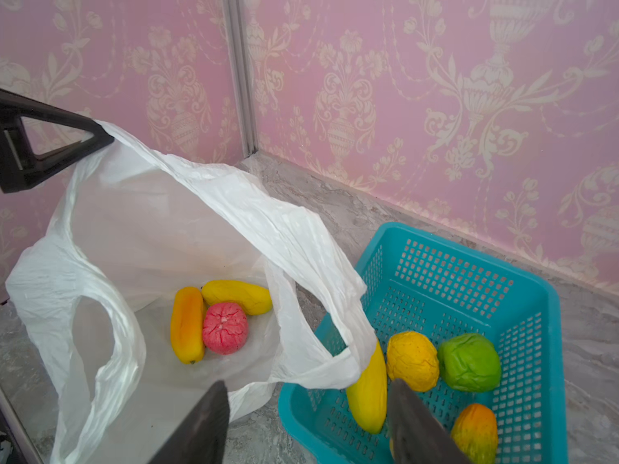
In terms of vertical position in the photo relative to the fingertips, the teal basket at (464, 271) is further up.
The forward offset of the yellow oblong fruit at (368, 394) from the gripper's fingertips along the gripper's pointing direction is 16.2 cm.
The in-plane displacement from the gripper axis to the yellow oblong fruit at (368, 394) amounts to 8.1 cm right and 23.1 cm down.
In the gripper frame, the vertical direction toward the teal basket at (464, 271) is down.
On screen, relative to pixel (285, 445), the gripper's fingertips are higher.
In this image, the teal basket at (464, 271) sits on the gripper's right.
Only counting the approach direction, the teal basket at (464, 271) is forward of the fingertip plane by 31.8 cm.
